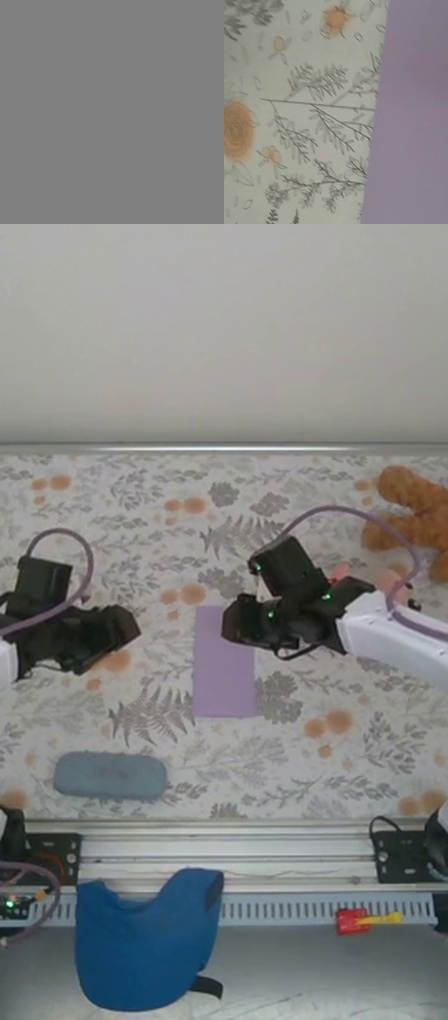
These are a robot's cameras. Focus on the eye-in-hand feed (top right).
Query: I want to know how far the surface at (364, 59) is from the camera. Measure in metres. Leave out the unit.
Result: 0.204
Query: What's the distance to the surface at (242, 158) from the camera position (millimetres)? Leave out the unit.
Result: 272
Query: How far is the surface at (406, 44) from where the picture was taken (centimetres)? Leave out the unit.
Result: 18.8
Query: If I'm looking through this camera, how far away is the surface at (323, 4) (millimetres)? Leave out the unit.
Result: 223
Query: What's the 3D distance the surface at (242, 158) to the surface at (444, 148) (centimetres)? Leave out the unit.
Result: 16.1
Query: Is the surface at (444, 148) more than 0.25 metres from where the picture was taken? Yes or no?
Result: no
